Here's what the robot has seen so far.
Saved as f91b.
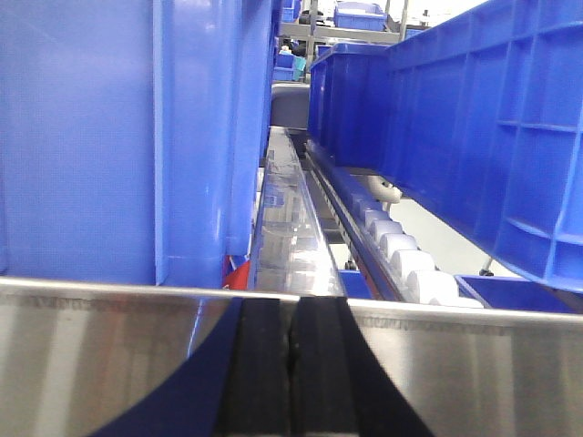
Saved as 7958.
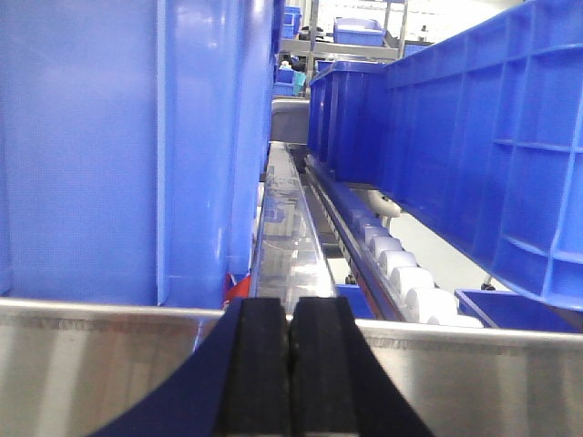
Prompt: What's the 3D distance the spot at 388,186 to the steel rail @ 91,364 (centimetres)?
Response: 43 cm.

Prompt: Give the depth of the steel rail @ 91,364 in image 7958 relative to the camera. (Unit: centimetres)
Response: 19 cm.

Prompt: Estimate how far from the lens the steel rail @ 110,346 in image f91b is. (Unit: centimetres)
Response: 18 cm.

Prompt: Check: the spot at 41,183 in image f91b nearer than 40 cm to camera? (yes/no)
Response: Yes.

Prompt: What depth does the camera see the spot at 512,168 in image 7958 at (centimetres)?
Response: 27 cm.

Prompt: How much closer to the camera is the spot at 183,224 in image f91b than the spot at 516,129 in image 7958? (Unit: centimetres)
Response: 5 cm.

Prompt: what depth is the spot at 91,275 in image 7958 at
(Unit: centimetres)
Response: 22 cm.

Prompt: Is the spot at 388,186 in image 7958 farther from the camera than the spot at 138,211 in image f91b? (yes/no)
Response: Yes.

